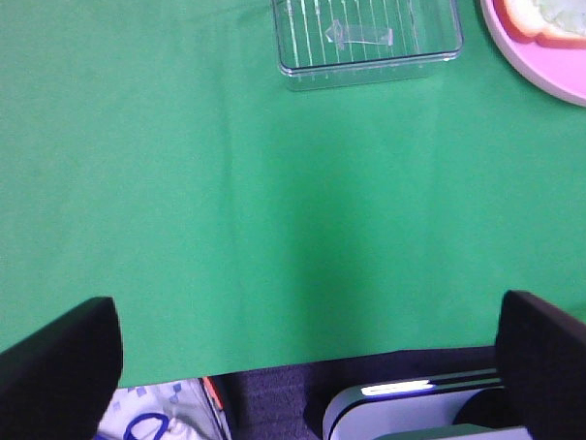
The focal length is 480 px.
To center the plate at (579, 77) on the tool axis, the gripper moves 8.8 in to the right and 1.1 in up.
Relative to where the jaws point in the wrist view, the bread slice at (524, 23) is 2.7 in up.
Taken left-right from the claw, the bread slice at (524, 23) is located 6.8 in to the right.
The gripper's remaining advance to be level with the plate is 11.5 in.
